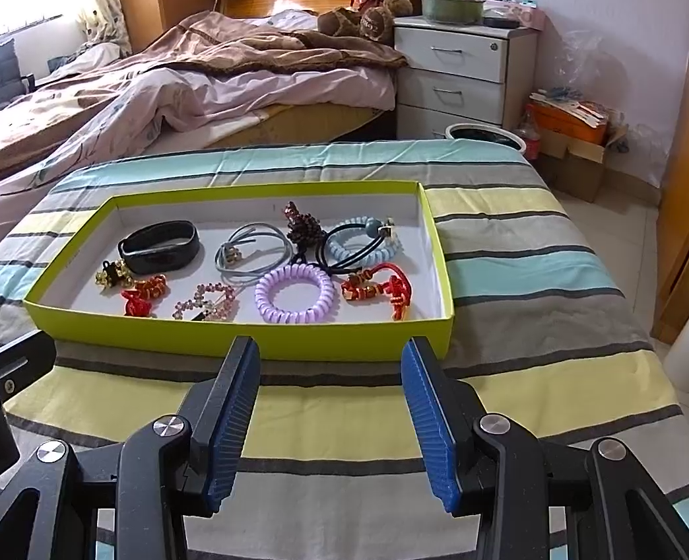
Question: the striped tablecloth at (528, 364) or point (405, 139) nearer to camera
Answer: The striped tablecloth at (528, 364).

Question: Any idea how far the striped tablecloth at (528, 364) is from point (35, 245)? Report lengths in cm.
Answer: Approximately 43.6 centimeters.

Question: If you stretched a string from point (396, 62) straight to point (332, 297), how long would it be? Report lengths in cm.
Answer: Approximately 117.1 centimeters.

Question: Is point (295, 158) or is point (35, 245) the farther one from the camera?
Answer: Point (295, 158).

Question: Length of the straight line joining point (412, 481) and point (405, 139)? Report lengths in cm.
Answer: Approximately 135.8 centimeters.

Question: Point (412, 481) — depth? Report lengths in cm.
Answer: Approximately 16.9 centimeters.

